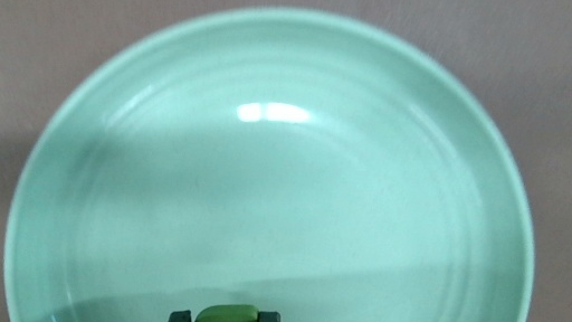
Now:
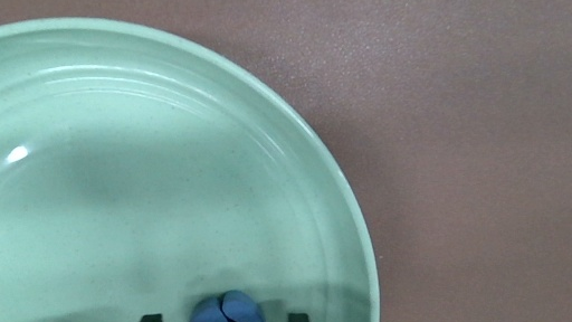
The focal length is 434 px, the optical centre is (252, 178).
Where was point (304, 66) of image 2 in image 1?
[459, 64]
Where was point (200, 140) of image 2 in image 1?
[364, 127]
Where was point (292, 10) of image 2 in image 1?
[452, 13]
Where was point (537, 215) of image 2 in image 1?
out of view
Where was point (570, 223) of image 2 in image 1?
out of view
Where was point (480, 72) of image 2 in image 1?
out of view
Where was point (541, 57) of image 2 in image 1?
out of view
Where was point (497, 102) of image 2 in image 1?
out of view
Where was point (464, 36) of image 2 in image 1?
out of view
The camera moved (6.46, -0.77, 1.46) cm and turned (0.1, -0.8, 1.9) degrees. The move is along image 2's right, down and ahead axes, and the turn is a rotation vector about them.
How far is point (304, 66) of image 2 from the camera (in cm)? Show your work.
Same point in image 1: (459, 64)
Lens distortion: small
Without the rotation = (459, 64) rotated by (-0.1, 0.8, -1.9) degrees = (462, 57)
Parallax in x = 462 − 304 = 158 px
Pixels from centre = 462 − 252 = 210 px
Depth = (focal length × move right − pixels from centre × move ahead) / parallax = (434 × 6.46 − 210 × 1.46) / 158 = (2803.64 − 306.6) / 158 = 2497.04 / 158 = 15.8 cm
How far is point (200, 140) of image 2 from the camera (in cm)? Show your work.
Same point in image 1: (364, 127)
Lens distortion: small
Without the rotation = (364, 127) rotated by (-0.1, 0.8, -1.9) degrees = (369, 124)
Parallax in x = 369 − 200 = 169 px
Pixels from centre = 369 − 252 = 117 px
Depth = (focal length × move right − pixels from centre × move ahead) / parallax = (434 × 6.46 − 117 × 1.46) / 169 = (2803.64 − 170.82) / 169 = 2632.82 / 169 = 15.6 cm
